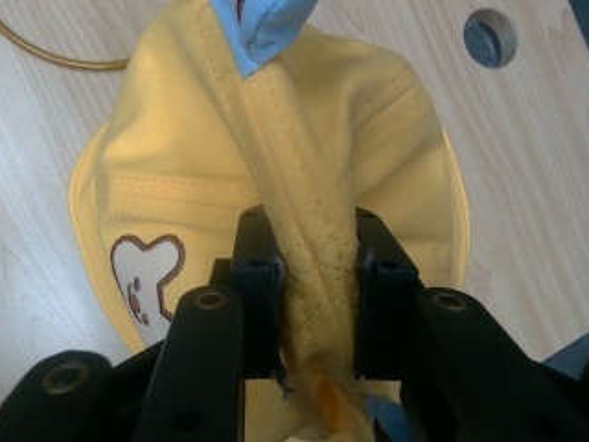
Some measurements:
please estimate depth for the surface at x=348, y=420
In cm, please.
Roughly 8.5 centimetres
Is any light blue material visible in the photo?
Yes, at the top.
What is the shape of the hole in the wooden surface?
Round.
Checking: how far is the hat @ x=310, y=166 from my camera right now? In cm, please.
Roughly 8.8 centimetres
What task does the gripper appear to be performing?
The gripper appears to be grasping a yellow fabric item on a table.
